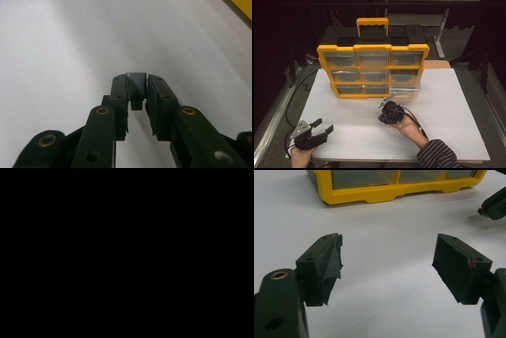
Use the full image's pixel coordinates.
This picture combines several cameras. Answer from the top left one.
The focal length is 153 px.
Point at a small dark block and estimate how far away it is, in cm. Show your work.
Position in the image: (136, 87)
Opposite edges: (136, 72), (140, 110)
Size in pixels = √((140 − 136)² + (110 − 72)²) = 38 px
True size ≈ 2.6 cm
Distance = focal length × true size ÷ size in pixels = 153 × 2.6 ÷ 38 = 10.5 cm
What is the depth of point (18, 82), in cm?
14.6
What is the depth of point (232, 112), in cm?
12.9
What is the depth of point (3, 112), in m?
0.14
